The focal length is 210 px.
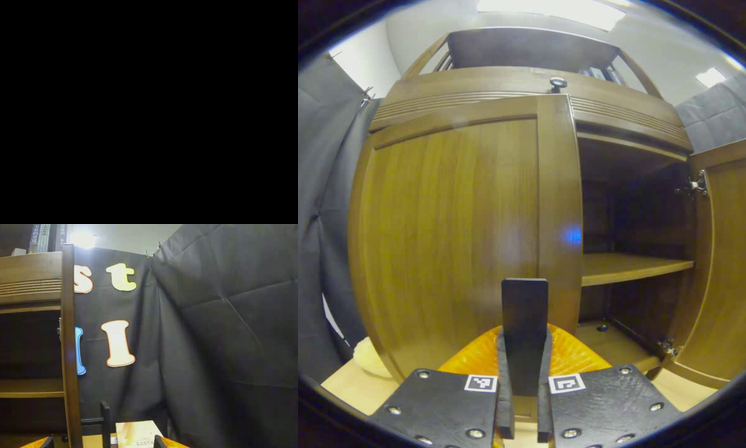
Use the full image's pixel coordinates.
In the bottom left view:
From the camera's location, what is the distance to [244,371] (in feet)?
2.177

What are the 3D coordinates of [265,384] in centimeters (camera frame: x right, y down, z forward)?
(39.0, 15.9, 56.8)

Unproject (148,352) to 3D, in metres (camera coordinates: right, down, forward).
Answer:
(-0.002, 0.114, 1.244)

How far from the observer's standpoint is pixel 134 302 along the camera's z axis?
51.72 inches

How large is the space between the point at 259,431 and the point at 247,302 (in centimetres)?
50.0

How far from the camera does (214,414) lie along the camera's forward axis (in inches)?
32.10

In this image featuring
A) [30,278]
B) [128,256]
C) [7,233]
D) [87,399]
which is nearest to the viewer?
[30,278]

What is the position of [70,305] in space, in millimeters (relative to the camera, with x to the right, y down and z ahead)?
(-63, -29, 155)

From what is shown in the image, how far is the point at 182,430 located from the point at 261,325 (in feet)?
2.326

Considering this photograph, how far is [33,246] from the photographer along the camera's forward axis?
524 millimetres

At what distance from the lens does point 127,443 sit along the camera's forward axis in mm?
584

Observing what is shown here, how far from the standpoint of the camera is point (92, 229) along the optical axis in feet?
4.606

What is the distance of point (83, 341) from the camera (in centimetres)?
111.2

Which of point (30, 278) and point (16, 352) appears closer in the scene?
point (30, 278)

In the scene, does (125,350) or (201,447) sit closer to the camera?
(201,447)

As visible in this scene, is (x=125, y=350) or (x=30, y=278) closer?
(x=30, y=278)

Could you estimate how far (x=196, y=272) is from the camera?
3.092 feet

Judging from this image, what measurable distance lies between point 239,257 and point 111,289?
0.848m

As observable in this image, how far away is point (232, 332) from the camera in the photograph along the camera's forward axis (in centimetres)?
72.7

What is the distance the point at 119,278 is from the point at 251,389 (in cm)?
111.6

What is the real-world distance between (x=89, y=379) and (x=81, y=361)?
0.124 meters

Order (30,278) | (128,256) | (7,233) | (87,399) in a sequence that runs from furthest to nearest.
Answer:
1. (128,256)
2. (87,399)
3. (7,233)
4. (30,278)

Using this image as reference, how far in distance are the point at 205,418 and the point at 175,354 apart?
419 mm
